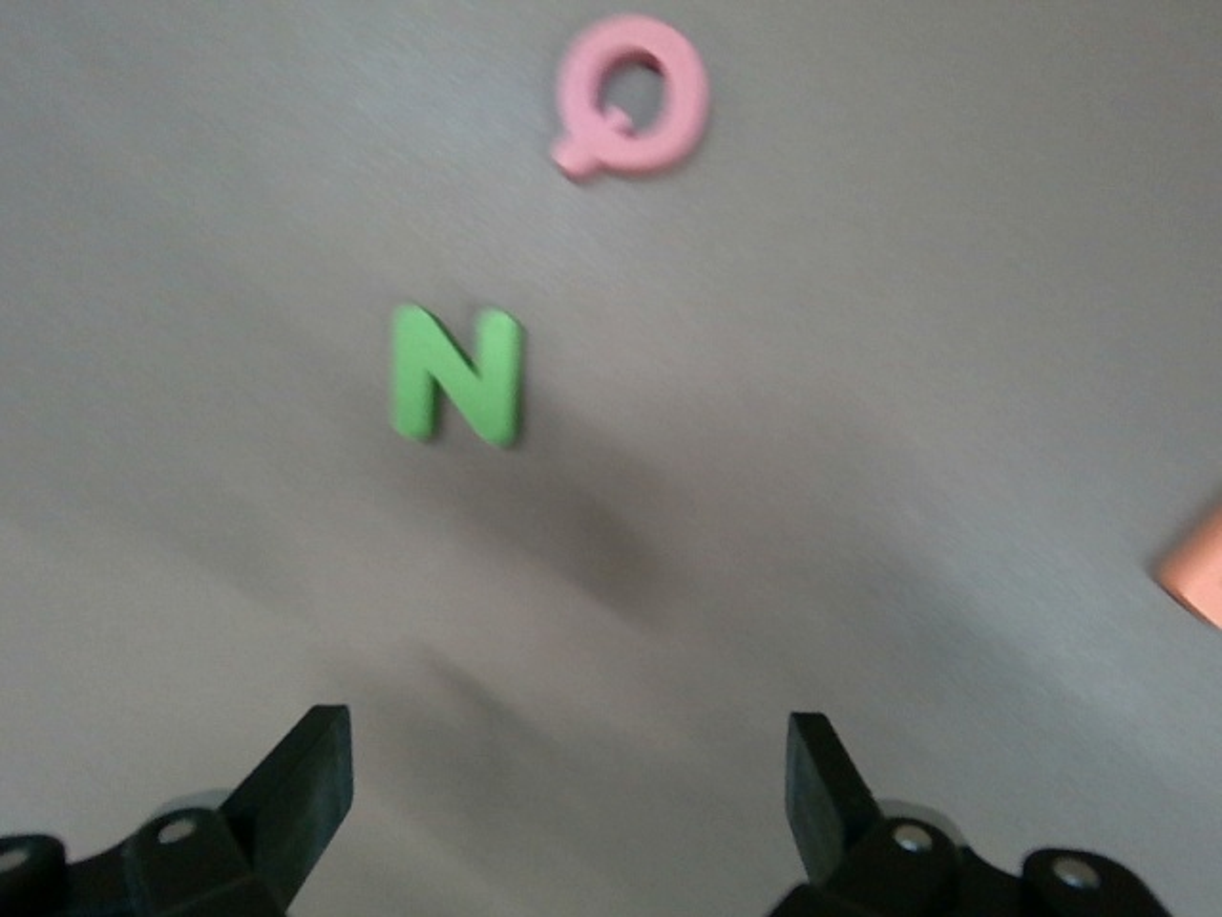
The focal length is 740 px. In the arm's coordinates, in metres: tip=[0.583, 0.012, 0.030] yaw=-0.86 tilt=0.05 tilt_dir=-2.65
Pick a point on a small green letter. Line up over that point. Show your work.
Small green letter: pixel (426, 358)
Spot straight below the gripper: (580, 676)
Error right in the picture ~ -0.035 m
Error up in the picture ~ 0.085 m
Picture right, in the arm's axes = (cos(yaw), sin(yaw)) = (cos(-0.86), sin(-0.86)) = (0.652, -0.758)
Picture up, in the arm's axes = (-sin(yaw), cos(yaw)) = (0.758, 0.652)
Move = error right * picture right + error up * picture up = -0.035 * (0.652, -0.758) + 0.085 * (0.758, 0.652) = (0.042, 0.082) m
Goal = tip + move = (0.583, 0.012) + (0.042, 0.082) = (0.625, 0.094) m
Distance to move = sqrt(0.042**2 + 0.082**2) = 0.092 m
Lined up before moving (within 0.02 m)? 0.092 >= 0.02, so no
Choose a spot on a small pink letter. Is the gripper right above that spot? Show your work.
Small pink letter: pixel (600, 142)
Spot straight below the gripper: (580, 676)
Error right in the picture ~ 0.009 m
Error up in the picture ~ 0.135 m
Picture right, in the arm's axes = (cos(yaw), sin(yaw)) = (cos(-0.86), sin(-0.86)) = (0.652, -0.758)
Picture up, in the arm's axes = (-sin(yaw), cos(yaw)) = (0.758, 0.652)
Move = error right * picture right + error up * picture up = 0.009 * (0.652, -0.758) + 0.135 * (0.758, 0.652) = (0.108, 0.081) m
Goal = tip + move = (0.583, 0.012) + (0.108, 0.081) = (0.691, 0.093) m
Distance to move = sqrt(0.108**2 + 0.081**2) = 0.135 m
Lined up (within 0.02 m)? 0.135 >= 0.02, so no
